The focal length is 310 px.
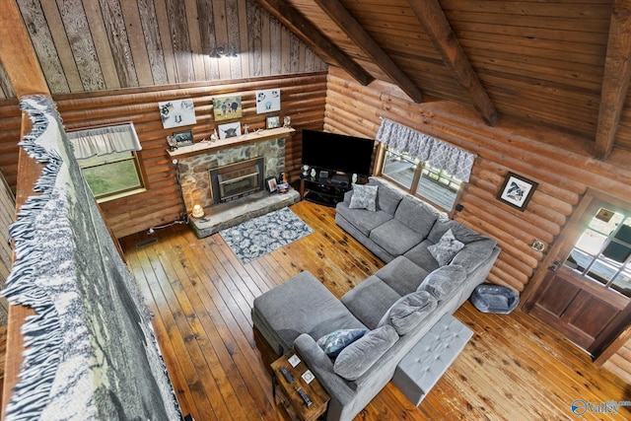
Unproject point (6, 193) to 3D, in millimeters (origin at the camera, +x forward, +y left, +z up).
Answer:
(3701, 3710, 201)

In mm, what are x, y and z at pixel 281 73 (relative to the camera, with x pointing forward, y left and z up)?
(5918, 653, 2630)

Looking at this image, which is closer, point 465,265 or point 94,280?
point 94,280

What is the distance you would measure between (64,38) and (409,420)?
6073 millimetres

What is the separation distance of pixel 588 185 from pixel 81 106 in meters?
6.57

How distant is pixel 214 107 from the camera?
539 cm

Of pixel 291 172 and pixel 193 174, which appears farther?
pixel 291 172

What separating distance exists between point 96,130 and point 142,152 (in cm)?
72

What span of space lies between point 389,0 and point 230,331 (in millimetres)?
4203

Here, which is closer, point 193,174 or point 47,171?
point 47,171

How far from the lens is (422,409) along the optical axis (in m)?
3.44

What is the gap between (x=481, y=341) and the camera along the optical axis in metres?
4.20

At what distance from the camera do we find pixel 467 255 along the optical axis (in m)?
4.36

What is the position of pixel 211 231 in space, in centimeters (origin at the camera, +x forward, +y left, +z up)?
(571, 192, -38)

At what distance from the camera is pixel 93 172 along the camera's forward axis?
8.47 metres

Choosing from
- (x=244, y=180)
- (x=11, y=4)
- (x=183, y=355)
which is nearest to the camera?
(x=11, y=4)

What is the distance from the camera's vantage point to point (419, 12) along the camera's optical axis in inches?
102

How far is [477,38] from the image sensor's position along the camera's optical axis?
2.83 metres

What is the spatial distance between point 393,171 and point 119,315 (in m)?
7.58

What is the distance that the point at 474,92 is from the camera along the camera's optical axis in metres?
3.63

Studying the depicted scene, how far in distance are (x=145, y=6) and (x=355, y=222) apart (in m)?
4.51

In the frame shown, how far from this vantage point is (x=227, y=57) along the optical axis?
5.16m

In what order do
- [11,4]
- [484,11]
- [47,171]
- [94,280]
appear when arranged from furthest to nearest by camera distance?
[484,11] → [11,4] → [47,171] → [94,280]
